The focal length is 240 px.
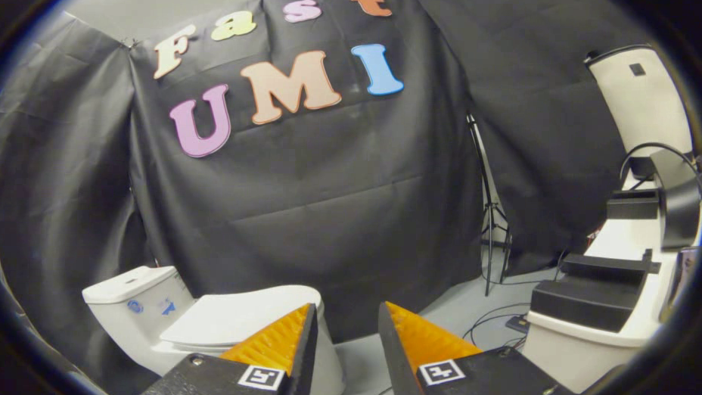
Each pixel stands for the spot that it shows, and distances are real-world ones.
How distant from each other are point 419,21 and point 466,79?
400 millimetres

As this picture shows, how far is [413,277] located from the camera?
0.813 metres

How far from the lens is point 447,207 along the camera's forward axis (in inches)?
33.08

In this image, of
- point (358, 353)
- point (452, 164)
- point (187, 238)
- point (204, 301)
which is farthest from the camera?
point (452, 164)

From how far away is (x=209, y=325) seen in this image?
30.3 cm

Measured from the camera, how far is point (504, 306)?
593mm

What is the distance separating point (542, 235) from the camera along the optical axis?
726mm

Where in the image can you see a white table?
(588, 335)

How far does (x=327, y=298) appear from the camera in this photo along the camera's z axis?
30.19 inches

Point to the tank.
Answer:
(135, 297)

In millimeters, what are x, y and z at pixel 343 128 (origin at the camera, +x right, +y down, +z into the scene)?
(-27, -270, 801)

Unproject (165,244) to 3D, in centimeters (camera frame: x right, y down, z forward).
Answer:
(-68.2, 20.1, 68.5)

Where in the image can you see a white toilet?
(162, 328)

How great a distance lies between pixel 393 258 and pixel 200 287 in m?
0.717

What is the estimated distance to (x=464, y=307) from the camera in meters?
0.679

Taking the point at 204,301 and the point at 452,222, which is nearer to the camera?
the point at 204,301

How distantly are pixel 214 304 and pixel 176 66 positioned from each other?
111.5 cm

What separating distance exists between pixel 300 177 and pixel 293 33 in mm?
737

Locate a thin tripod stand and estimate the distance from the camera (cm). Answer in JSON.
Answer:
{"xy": [492, 219], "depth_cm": 90.3}

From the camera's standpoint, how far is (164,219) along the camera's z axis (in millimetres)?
705

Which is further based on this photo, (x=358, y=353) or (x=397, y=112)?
(x=397, y=112)
